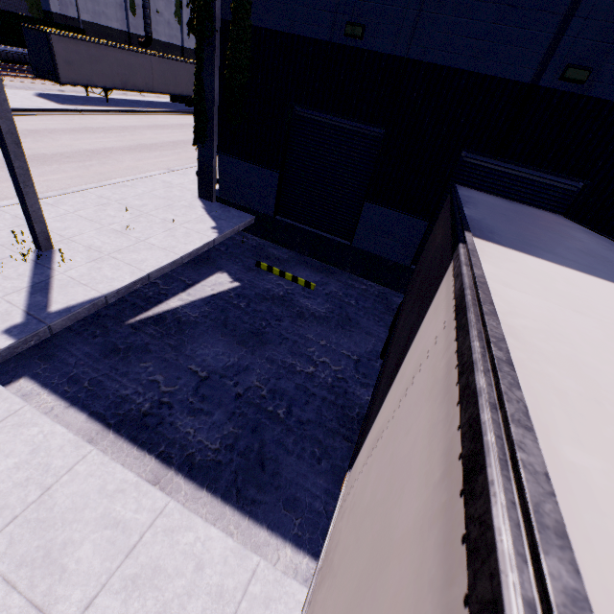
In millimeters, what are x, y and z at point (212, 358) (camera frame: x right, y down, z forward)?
(-1984, 1078, 6445)

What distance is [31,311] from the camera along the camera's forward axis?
5.59 meters

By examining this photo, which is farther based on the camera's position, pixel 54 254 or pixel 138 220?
pixel 138 220

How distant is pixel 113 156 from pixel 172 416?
573 inches

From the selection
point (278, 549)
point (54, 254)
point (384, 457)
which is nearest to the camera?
point (384, 457)

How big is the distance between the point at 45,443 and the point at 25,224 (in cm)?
670

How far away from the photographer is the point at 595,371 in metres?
1.07

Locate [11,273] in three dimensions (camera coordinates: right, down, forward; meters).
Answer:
(-6.05, -0.68, 6.28)

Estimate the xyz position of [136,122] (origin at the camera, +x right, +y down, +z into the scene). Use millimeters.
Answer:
(-11908, -12915, 21469)

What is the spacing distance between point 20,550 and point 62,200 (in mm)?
9512

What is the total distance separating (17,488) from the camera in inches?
137

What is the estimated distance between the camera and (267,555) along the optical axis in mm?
3861

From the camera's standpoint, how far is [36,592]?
2889mm

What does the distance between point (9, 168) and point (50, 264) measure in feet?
6.39

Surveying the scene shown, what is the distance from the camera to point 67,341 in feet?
19.6

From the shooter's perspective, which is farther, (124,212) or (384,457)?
(124,212)

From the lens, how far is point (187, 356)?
20.8 feet

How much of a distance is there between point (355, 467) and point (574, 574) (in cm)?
303

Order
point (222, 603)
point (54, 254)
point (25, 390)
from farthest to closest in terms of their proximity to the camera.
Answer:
point (54, 254) → point (25, 390) → point (222, 603)

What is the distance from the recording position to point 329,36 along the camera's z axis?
788 centimetres

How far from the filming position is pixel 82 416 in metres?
4.80

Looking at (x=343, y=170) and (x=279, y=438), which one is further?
(x=343, y=170)

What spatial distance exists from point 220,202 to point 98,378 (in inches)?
320
